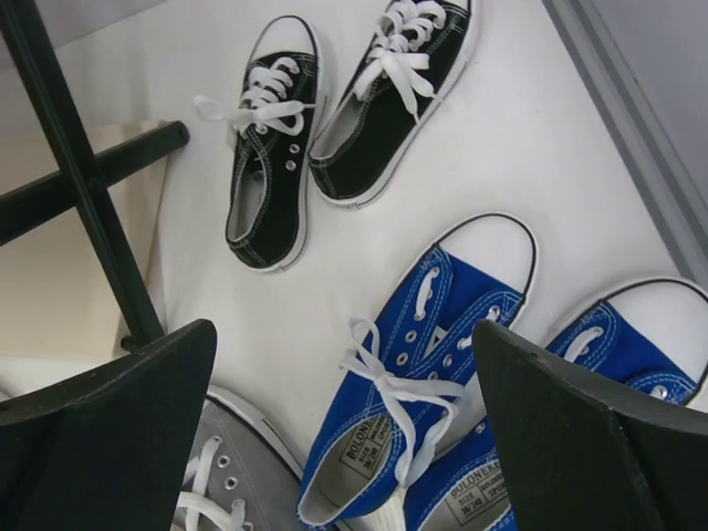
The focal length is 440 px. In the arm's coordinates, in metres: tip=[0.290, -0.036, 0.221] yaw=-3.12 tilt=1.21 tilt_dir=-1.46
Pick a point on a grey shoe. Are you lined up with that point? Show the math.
Grey shoe: at (241, 476)
Going straight down, the gripper lands at: (402, 372)
Error right in the picture ≈ -0.115 m
Error up in the picture ≈ -0.070 m
Picture right, in the arm's axes = (cos(yaw), sin(yaw)) = (cos(-3.12), sin(-3.12)) = (-1.000, -0.022)
Picture up, in the arm's axes = (-sin(yaw), cos(yaw)) = (0.022, -1.000)
Move = error right · picture right + error up · picture up = -0.115 · (-1.000, -0.022) + (-0.070) · (0.022, -1.000) = (0.113, 0.073) m
Goal = tip + move = (0.290, -0.036) + (0.113, 0.073) = (0.403, 0.037) m
Distance to move = √(0.113² + 0.073²) = 0.135 m
Lined up (within 0.02 m)? 0.135 ≥ 0.02, so no
